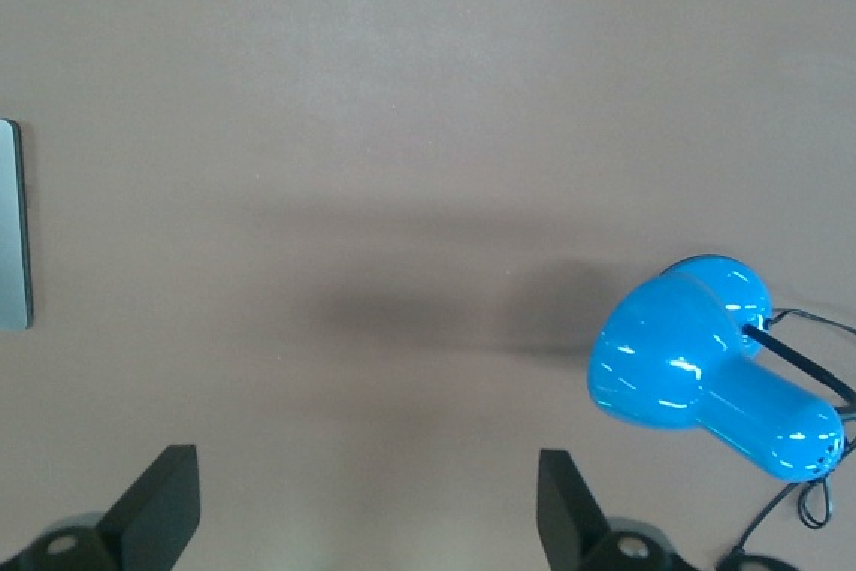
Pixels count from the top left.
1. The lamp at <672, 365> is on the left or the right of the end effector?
right
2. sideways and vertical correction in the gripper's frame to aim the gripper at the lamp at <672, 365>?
right by 6.9 inches; down by 1.4 inches
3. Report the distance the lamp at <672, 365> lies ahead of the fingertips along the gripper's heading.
~7.7 inches
